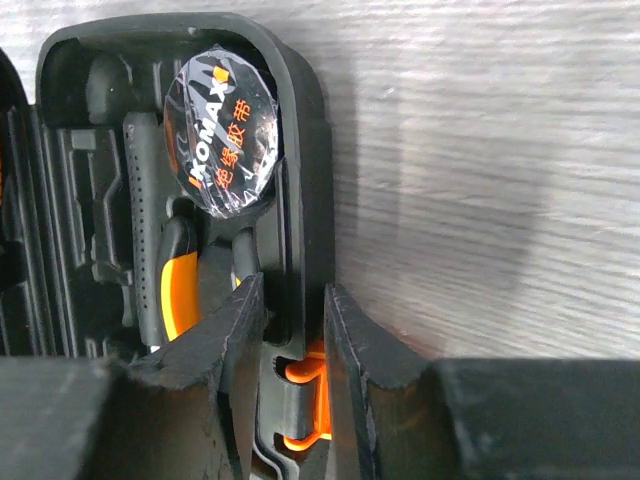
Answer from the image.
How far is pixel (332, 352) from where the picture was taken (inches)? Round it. Close to 4in.
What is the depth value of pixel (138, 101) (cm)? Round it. Pixel (138, 101) sits about 16cm away.
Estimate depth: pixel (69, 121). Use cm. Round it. Approximately 16cm.
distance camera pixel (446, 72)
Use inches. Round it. It's roughly 5in from the lens.
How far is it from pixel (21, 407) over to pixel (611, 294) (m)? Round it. My estimate is 0.13m.
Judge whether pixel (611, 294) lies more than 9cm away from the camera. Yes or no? yes
